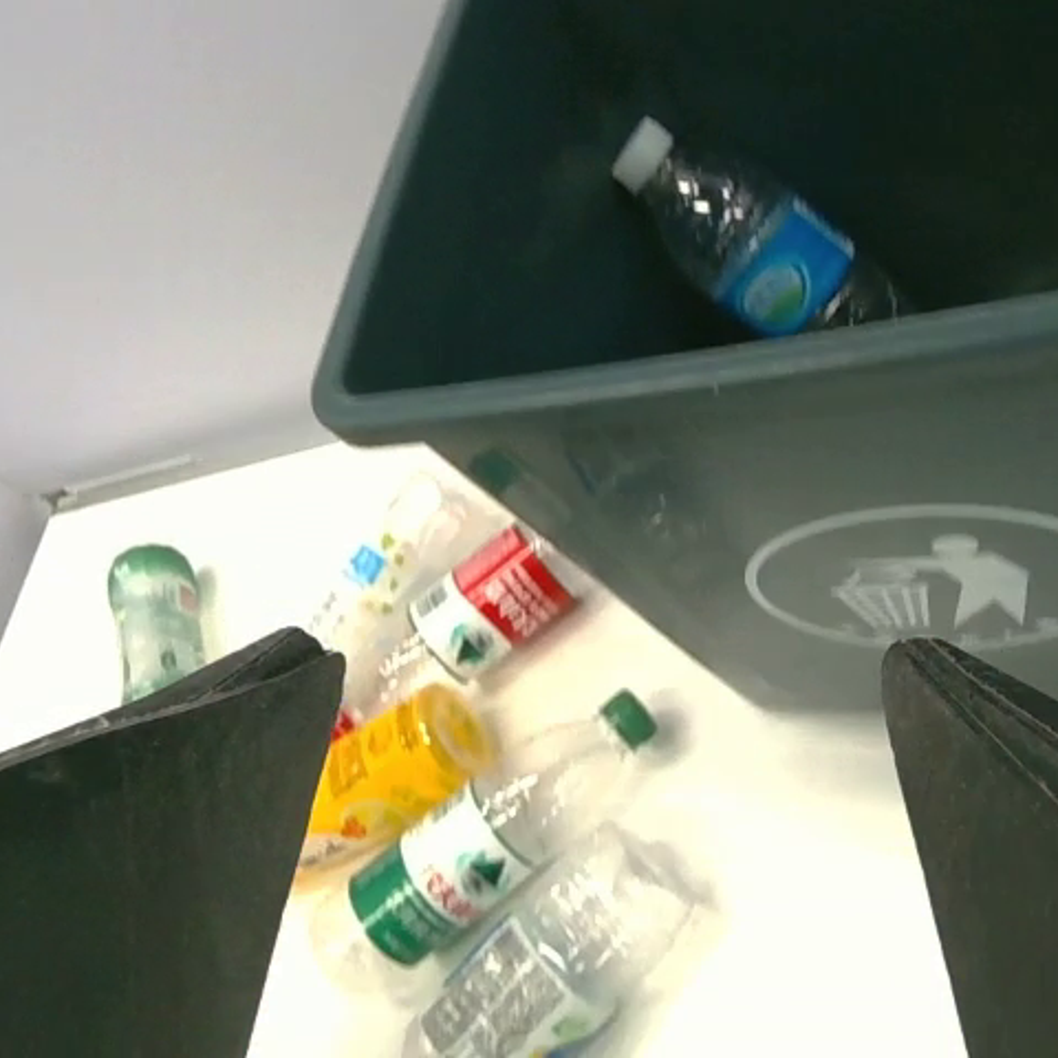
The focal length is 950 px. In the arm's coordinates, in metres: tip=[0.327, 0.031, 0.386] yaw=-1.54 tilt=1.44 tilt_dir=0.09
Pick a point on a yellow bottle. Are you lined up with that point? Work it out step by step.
Yellow bottle: pixel (400, 765)
Spot straight below the gripper: (946, 953)
Gap right in the image ≈ -0.279 m
Gap up in the image ≈ 0.105 m
Image right, in the arm's axes = (cos(yaw), sin(yaw)) = (cos(-1.54), sin(-1.54)) = (0.031, -1.000)
Image up, in the arm's axes = (-sin(yaw), cos(yaw)) = (1.000, 0.031)
Move = gap right × image right + gap up × image up = -0.279 × (0.031, -1.000) + 0.105 × (1.000, 0.031) = (0.096, 0.282) m
New position = tip + move = (0.327, 0.031) + (0.096, 0.282) = (0.423, 0.313) m
Distance to move = √(0.096² + 0.282²) = 0.298 m
Lined up (within 0.02 m)? 0.298 ≥ 0.02, so no
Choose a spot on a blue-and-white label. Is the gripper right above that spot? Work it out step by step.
Blue-and-white label: pixel (783, 285)
Spot straight below the gripper: (946, 953)
Gap right in the image ≈ -0.009 m
Gap up in the image ≈ 0.282 m
Image right, in the arm's axes = (cos(yaw), sin(yaw)) = (cos(-1.54), sin(-1.54)) = (0.031, -1.000)
Image up, in the arm's axes = (-sin(yaw), cos(yaw)) = (1.000, 0.031)
Move = gap right × image right + gap up × image up = -0.009 × (0.031, -1.000) + 0.282 × (1.000, 0.031) = (0.282, 0.018) m
New position = tip + move = (0.327, 0.031) + (0.282, 0.018) = (0.609, 0.049) m
Distance to move = √(0.282² + 0.018²) = 0.283 m
Lined up (within 0.02 m)? 0.283 ≥ 0.02, so no
